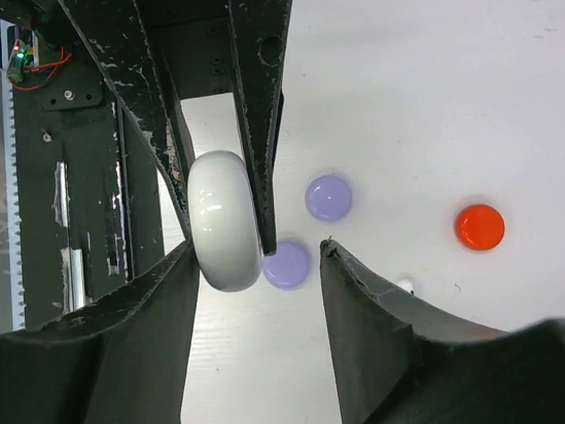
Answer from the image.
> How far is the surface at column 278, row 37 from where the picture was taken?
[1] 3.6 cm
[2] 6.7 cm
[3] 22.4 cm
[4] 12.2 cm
4
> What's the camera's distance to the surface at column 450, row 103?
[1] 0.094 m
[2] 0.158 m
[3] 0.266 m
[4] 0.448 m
4
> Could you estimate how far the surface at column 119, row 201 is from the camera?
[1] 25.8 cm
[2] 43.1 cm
2
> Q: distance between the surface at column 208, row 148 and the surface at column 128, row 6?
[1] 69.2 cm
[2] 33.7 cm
2
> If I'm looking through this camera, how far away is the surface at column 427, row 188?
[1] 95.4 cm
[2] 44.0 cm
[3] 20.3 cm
2
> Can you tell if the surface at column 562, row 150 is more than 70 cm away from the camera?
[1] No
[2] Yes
1
